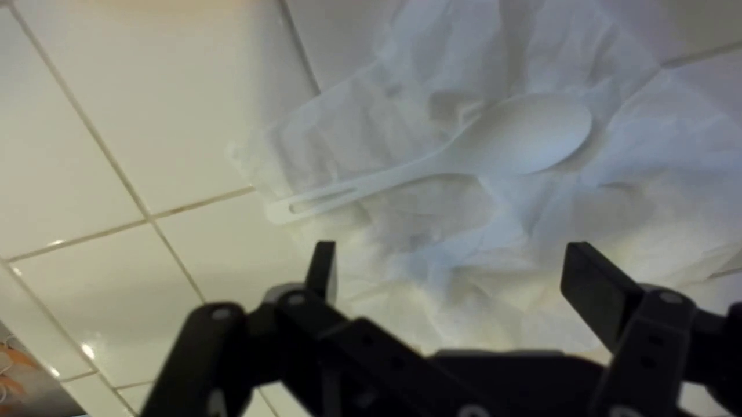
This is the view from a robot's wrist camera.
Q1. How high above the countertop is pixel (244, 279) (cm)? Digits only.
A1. 0.0

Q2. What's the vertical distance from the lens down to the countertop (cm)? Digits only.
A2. 18.4

